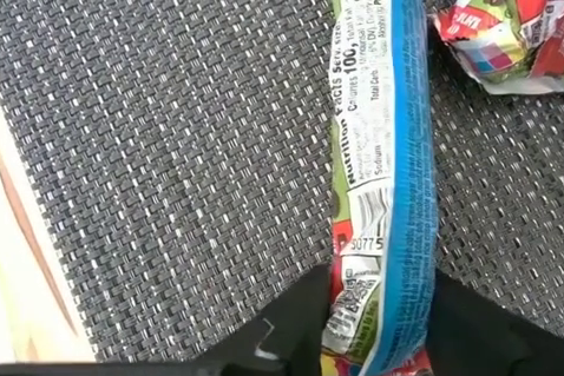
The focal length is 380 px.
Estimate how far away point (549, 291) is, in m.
0.115
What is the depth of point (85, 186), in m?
0.120
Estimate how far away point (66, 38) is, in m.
0.128
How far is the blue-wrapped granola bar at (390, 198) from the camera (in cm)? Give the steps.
Real span ~ 2.3 cm
Edge pixels: (337, 197), (435, 200)
Span in the image = sqrt((435 - 337)**2 + (200 - 197)**2) = 98 px
Distance from the camera = focal length * real span / span in the image = 380 * 2.3 / 98 = 8.9 cm
